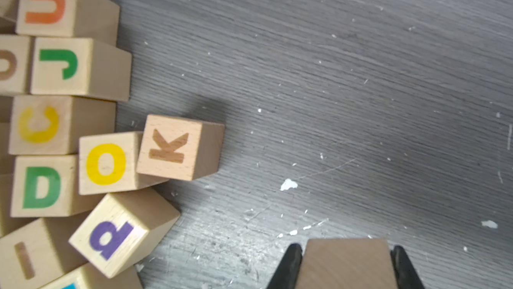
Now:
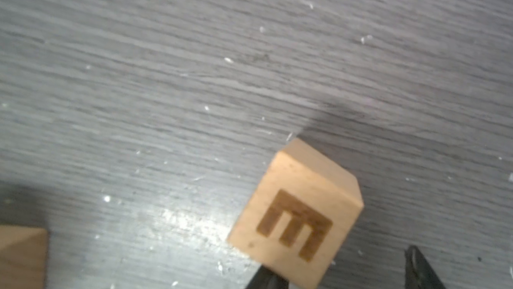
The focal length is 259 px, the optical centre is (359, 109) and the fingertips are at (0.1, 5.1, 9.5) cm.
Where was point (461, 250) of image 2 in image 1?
[467, 157]
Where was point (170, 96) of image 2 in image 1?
[300, 54]
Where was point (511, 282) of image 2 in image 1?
[499, 181]
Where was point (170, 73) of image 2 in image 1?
[301, 41]
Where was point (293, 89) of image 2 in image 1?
[369, 54]
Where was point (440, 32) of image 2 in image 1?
[454, 27]
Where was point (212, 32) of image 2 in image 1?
[325, 20]
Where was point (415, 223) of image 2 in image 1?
[439, 139]
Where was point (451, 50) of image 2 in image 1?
[461, 37]
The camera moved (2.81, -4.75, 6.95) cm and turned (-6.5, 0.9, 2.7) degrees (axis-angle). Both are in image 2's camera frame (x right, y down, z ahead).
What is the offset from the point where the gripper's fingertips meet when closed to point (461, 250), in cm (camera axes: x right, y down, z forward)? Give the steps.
Same point in image 1: (467, 157)
Lens distortion: small
Corrected for the turn = (467, 157) rotated by (6.5, -0.9, -2.7) degrees = (462, 122)
Shift in y = 122 - 250 = -128 px
Pixels from centre = 122 - 109 = 13 px
Depth = (focal length · move down - pixels from centre · move ahead) / shift = (259 · (-4.75) - 13 · 6.95) / (-128) = (-1230.25 - 90.35) / (-128) = -1320.6 / (-128) = 10.3 cm
Right of the camera ≈ 4.1 cm
Down from the camera ≈ 5.2 cm
Offset = (right, down, depth) - fingertips = (4.1, 5.2, 10.3) - (0.1, 5.1, 9.5) = (4.0, 0.1, 0.8) cm
Between the fingers? maybe
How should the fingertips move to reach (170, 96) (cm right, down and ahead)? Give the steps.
Same point in image 1: (300, 54)
Lens distortion: small
Corrected for the turn = (300, 54) rotated by (6.5, -0.9, -2.7) degrees = (290, 25)
Shift in x = 290 - 170 = 120 px
Pixels from centre = 290 - 359 = -69 px
Depth = (focal length · move right - pixels from centre · move ahead) / shift = (259 · 2.81 - (-69) · 6.95) / 120 = (727.79 - (-479.55)) / 120 = 1207.34 / 120 = 10.1 cm
Right of the camera = (x - centre x) · depth / focal length = (170 - 359) · 10.1 / 259 = -7.4 cm
Down from the camera = (y - centre y) · depth / focal length = (96 - 109) · 10.1 / 259 = -0.5 cm
Offset = (right, down, depth) - fingertips = (-7.4, -0.5, 10.1) - (0.1, 5.1, 9.5) = (-7.5, -5.6, 0.6) cm
Between the fingers? no
